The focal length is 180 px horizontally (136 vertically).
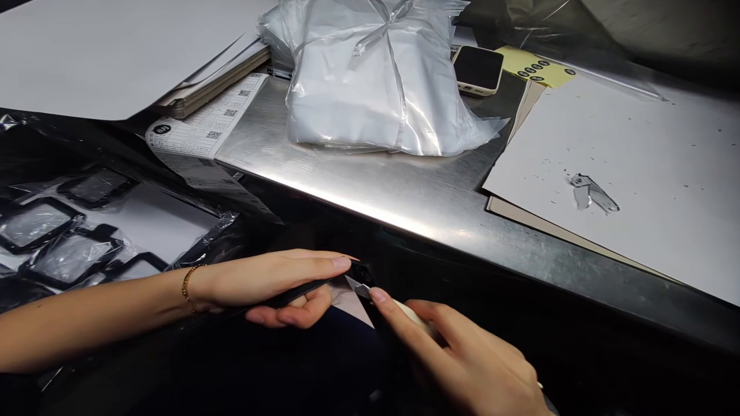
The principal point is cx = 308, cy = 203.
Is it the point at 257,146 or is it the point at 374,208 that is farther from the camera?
the point at 257,146

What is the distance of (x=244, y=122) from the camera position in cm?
22.9

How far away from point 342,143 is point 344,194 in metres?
0.08

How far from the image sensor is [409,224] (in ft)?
0.59

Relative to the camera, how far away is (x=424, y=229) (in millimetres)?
178

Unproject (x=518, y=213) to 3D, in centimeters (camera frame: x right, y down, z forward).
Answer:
(21.5, 1.3, 18.7)

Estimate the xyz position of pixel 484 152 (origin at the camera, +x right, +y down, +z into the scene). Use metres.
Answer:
(0.216, -0.085, 0.225)

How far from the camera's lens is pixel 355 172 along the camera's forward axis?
0.20 metres

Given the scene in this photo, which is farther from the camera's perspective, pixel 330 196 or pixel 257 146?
pixel 257 146

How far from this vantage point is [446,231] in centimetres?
17.9

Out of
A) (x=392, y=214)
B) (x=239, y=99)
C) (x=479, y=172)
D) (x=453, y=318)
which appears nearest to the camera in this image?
(x=453, y=318)

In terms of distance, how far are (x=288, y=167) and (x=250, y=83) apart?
7.46 inches

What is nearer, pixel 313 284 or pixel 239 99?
pixel 313 284

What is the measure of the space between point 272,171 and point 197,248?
208 mm

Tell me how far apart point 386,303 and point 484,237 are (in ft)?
0.45

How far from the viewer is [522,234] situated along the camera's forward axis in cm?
18.1

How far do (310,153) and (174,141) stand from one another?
0.16 meters

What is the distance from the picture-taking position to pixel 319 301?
0.411 ft

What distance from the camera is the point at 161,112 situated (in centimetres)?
22.2

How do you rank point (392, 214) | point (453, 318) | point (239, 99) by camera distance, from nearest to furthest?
point (453, 318) < point (392, 214) < point (239, 99)

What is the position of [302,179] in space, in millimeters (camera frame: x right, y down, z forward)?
(-8, -35, 196)

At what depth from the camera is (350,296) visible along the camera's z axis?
0.40 metres

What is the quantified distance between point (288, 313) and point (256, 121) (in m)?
0.26
